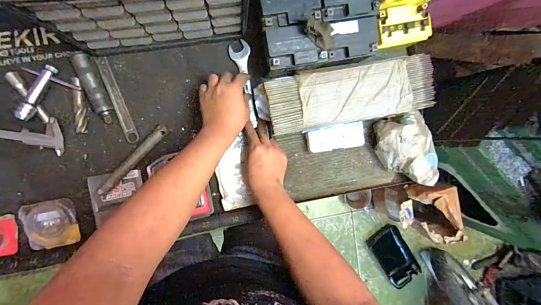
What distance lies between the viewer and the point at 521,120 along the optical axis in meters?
0.800

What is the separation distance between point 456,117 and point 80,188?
4.042 feet

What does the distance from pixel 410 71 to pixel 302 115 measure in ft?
0.779

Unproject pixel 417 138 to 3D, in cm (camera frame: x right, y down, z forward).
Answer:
(30.7, -3.0, 54.1)

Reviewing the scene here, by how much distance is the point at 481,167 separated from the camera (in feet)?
3.047

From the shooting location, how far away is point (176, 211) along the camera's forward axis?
13.72 inches

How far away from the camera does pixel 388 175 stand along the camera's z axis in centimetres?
60.7

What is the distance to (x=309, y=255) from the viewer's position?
410mm

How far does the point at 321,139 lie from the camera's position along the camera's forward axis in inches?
22.08

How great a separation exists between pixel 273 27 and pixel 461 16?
969 millimetres

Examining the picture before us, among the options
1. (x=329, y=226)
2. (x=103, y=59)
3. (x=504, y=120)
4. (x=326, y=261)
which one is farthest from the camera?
(x=329, y=226)

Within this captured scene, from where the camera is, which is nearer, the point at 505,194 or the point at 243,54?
the point at 243,54

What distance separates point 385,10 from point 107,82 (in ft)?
1.814

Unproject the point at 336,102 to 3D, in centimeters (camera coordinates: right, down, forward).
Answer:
(13.0, -9.8, 50.4)

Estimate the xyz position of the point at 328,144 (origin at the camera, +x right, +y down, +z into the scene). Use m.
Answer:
(0.126, -0.018, 0.564)

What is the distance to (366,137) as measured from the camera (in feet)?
1.985

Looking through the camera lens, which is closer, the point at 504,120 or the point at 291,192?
the point at 291,192

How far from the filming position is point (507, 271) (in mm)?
1420

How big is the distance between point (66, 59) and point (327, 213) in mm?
1242

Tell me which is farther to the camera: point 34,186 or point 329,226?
point 329,226

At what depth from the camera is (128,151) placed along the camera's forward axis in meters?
0.523

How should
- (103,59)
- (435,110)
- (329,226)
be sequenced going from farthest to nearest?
(329,226) > (435,110) > (103,59)

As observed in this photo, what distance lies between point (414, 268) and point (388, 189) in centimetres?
56.1
